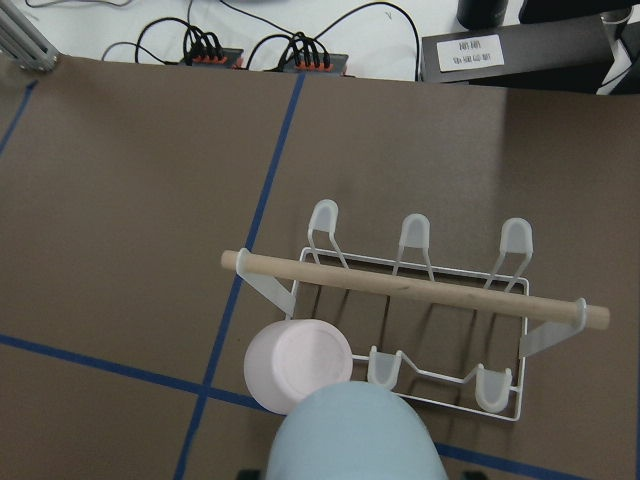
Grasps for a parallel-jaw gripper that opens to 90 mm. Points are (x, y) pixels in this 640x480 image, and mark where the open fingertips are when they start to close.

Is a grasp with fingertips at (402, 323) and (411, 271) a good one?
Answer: Yes

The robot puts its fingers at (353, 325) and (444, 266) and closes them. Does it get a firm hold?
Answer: Yes

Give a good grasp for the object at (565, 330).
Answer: [[391, 320], [402, 271]]

